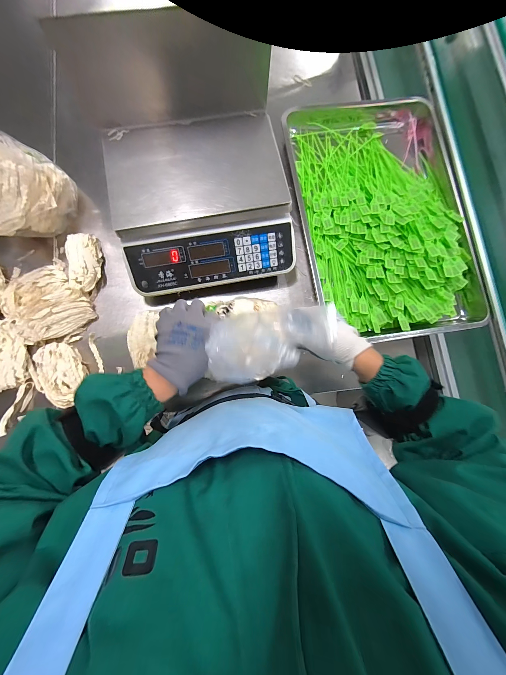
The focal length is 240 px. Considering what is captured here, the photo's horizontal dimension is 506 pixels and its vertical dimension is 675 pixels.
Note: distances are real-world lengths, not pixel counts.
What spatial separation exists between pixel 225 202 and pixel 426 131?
0.596m

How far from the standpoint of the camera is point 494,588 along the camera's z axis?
0.418 feet

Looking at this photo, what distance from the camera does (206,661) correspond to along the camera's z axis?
107 mm

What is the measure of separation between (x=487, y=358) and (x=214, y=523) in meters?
0.837

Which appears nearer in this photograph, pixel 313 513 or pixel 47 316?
pixel 313 513

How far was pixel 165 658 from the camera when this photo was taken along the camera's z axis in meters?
0.107

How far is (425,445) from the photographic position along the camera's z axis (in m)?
0.294

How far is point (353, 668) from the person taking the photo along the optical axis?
0.100 m

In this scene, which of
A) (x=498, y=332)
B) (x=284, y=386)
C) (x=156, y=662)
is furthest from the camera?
(x=498, y=332)

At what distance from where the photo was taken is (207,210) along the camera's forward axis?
0.452 meters

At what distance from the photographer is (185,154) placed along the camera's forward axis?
1.520 feet

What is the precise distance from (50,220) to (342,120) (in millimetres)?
768

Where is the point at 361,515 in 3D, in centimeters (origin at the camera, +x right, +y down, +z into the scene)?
(7.1, 11.6, 15.7)

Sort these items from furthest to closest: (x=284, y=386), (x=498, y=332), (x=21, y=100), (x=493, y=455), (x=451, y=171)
(x=21, y=100), (x=451, y=171), (x=498, y=332), (x=284, y=386), (x=493, y=455)

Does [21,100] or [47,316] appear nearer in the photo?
[47,316]

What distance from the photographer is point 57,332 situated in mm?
506

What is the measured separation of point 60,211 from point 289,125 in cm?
57.9

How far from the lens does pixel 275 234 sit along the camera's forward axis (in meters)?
0.487

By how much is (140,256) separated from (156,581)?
18.69 inches

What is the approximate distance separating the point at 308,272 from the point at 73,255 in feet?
1.711

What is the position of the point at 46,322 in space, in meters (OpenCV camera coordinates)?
(-0.422, -0.030, 0.491)

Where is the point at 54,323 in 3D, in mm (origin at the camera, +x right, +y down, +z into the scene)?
(-411, -29, 498)

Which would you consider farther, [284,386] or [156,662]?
[284,386]
